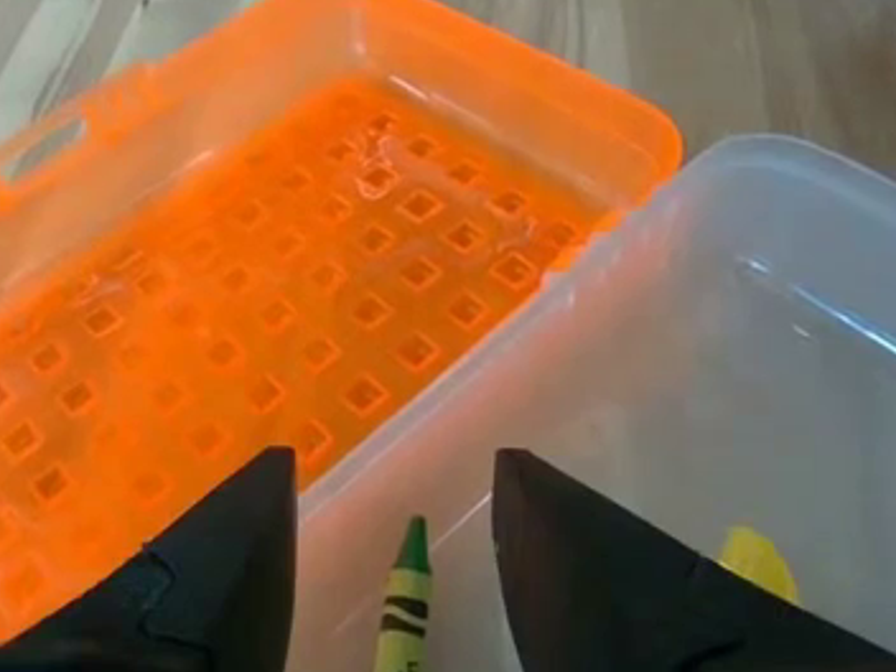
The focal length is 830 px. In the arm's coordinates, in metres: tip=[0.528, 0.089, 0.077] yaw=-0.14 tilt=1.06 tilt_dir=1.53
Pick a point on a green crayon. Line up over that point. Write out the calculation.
Green crayon: pixel (400, 660)
Going straight down, the gripper lands at: (445, 656)
Offset right in the picture ≈ -0.008 m
Offset up in the picture ≈ -0.001 m
Picture right, in the arm's axes = (cos(yaw), sin(yaw)) = (cos(-0.14), sin(-0.14)) = (0.990, -0.140)
Picture up, in the arm's axes = (-sin(yaw), cos(yaw)) = (0.140, 0.990)
Move = offset right × picture right + offset up × picture up = -0.008 × (0.990, -0.140) + (-0.001) × (0.140, 0.990) = (-0.008, 0.000) m
New position = tip + move = (0.528, 0.089) + (-0.008, 0.000) = (0.520, 0.089) m
Distance to move = √((-0.008)² + 0.000²) = 0.008 m
Lined up before moving (within 0.02 m)? 0.008 < 0.02, so yes
